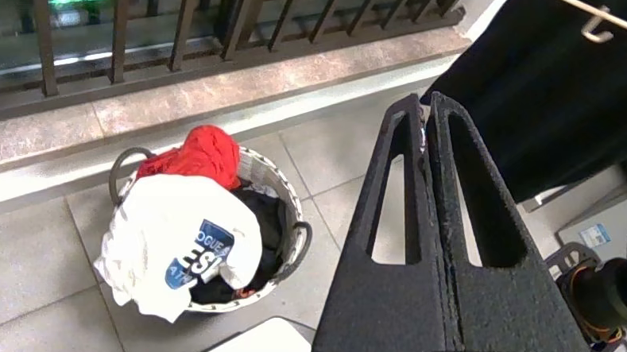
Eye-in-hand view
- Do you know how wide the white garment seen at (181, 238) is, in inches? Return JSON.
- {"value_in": 11.1}
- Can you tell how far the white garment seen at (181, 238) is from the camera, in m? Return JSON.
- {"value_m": 0.934}
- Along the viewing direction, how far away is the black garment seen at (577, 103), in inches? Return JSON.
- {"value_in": 37.0}
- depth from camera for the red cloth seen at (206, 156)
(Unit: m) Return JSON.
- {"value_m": 1.101}
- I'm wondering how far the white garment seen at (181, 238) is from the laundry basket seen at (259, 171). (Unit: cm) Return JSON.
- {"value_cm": 30.1}
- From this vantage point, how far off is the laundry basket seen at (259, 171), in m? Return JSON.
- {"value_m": 1.206}
